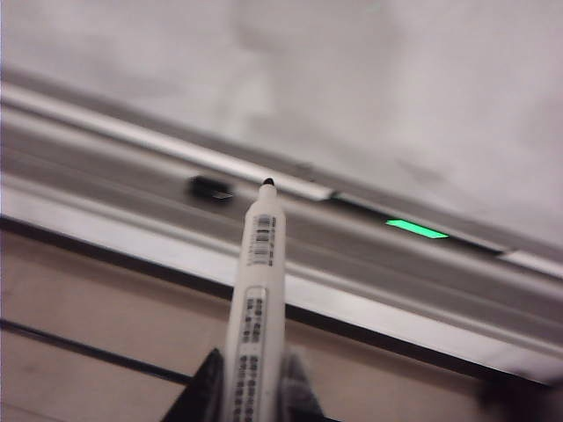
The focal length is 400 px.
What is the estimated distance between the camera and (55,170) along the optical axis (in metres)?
0.307

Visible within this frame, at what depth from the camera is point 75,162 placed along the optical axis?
315mm

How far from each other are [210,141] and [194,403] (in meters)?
0.254

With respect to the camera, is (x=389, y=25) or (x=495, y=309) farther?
(x=495, y=309)

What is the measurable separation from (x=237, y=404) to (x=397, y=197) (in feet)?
0.852

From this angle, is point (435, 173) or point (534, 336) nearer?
point (435, 173)

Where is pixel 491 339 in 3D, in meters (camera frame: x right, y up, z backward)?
(0.167, -0.106, -0.329)

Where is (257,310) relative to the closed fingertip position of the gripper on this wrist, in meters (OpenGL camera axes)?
(0.001, 0.011, -0.007)

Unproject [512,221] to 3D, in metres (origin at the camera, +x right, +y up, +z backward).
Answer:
(0.176, -0.010, -0.314)

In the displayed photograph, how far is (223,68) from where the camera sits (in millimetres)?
254

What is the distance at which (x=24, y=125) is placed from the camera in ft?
1.053

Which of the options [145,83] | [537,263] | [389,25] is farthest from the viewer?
[537,263]

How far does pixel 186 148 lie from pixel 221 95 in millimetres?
64

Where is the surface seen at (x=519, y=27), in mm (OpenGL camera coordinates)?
(115, 90, -198)

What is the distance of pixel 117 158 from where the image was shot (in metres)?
0.325

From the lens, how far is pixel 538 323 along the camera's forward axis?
32.5 centimetres

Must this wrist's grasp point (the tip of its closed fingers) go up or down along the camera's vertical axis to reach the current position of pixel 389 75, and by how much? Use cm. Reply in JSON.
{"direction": "up", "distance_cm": 11.6}

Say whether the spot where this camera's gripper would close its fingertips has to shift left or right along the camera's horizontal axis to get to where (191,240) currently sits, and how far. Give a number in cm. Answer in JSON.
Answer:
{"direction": "left", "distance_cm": 6.2}

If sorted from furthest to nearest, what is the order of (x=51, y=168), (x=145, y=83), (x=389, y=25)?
1. (x=51, y=168)
2. (x=145, y=83)
3. (x=389, y=25)

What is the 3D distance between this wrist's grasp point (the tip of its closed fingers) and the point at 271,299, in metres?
0.018

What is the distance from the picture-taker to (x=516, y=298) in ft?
1.104

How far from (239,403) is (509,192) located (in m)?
0.272

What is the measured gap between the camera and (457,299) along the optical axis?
0.323m

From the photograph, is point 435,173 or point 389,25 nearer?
point 389,25

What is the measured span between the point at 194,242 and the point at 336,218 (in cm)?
11.9

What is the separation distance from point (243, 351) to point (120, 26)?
0.753ft

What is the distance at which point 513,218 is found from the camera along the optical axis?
31.0cm
